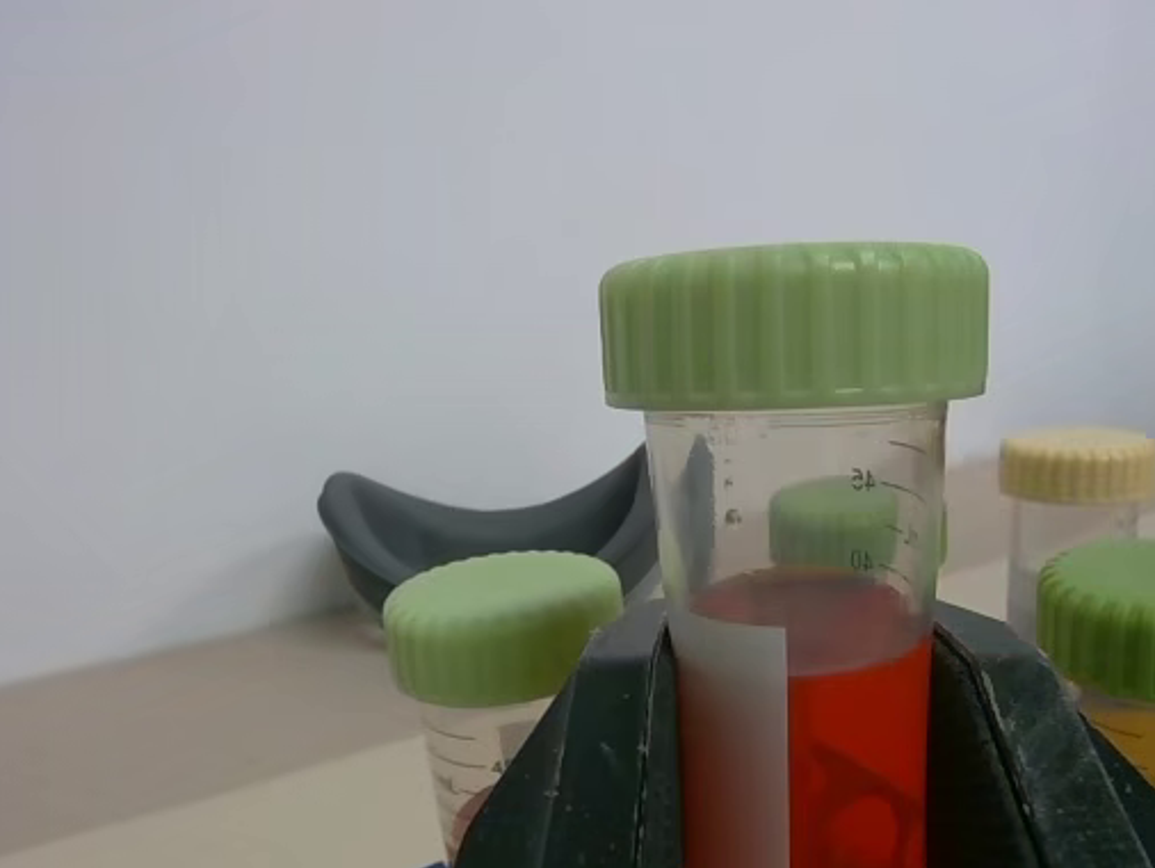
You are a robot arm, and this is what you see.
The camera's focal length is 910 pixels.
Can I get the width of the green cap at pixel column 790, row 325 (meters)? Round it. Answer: 0.01
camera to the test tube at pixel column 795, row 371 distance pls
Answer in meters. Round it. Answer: 0.07
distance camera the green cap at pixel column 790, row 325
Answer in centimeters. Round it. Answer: 6
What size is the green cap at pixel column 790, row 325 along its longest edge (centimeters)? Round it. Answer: 3
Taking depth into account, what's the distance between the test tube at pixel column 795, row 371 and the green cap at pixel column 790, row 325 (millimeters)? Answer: 3
